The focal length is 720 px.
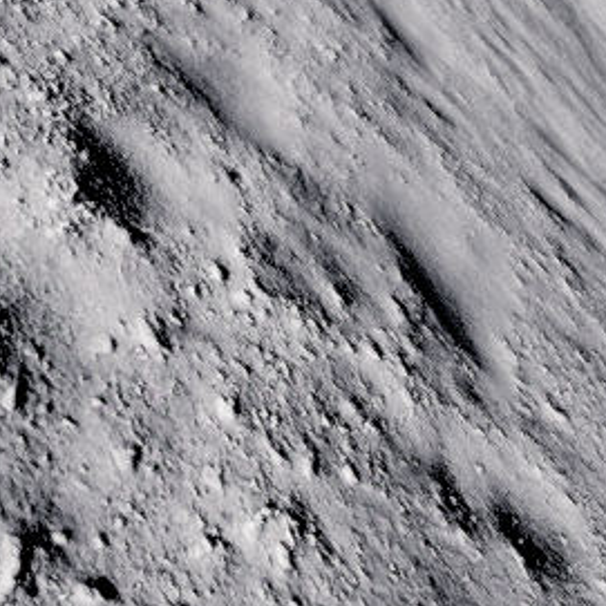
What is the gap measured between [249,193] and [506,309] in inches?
75.1

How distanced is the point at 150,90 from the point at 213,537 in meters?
2.25

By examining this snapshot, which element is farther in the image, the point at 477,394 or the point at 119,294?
the point at 477,394

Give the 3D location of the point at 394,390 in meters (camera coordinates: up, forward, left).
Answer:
(-0.36, 3.26, -0.41)

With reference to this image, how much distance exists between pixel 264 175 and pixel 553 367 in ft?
6.91

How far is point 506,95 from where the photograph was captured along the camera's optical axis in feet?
27.7

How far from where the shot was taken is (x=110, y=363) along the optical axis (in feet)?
7.77

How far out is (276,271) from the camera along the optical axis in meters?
3.25

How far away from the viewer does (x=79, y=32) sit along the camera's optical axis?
3439 mm

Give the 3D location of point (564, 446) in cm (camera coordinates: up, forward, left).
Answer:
(-71, 390, -136)

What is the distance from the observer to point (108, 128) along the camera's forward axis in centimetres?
312

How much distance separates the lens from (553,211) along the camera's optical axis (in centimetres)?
656

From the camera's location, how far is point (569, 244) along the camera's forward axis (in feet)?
20.3

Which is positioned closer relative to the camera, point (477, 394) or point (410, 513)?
point (410, 513)

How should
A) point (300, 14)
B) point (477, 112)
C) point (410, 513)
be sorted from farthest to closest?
point (477, 112), point (300, 14), point (410, 513)

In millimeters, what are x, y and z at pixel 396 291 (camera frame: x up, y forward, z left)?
(85, 3806, -494)

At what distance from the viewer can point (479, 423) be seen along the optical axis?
3525 millimetres

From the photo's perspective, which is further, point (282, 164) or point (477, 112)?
point (477, 112)

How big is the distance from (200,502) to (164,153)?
167 cm

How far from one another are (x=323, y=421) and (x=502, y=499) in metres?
0.97

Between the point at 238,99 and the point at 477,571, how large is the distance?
2.68 metres

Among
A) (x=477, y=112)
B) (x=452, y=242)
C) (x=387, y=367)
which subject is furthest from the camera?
(x=477, y=112)

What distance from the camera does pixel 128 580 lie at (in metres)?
1.98
